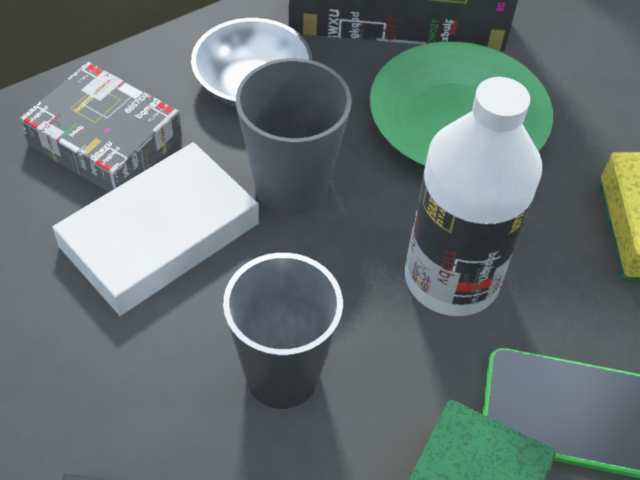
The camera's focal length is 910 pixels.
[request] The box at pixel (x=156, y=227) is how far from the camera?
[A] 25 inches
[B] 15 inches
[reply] A
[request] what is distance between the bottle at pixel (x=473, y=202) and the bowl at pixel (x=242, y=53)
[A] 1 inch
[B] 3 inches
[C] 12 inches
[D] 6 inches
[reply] C
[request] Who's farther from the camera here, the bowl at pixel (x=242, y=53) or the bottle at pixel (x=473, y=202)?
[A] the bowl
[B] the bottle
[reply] A
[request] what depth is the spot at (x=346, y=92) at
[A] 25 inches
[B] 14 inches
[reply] A
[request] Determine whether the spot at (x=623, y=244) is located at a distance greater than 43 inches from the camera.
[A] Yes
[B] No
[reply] B
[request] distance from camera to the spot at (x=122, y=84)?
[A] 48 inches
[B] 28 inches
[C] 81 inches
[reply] B
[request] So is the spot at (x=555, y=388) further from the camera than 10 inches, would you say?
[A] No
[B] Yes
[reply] B
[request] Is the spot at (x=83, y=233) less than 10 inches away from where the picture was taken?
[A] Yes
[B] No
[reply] B
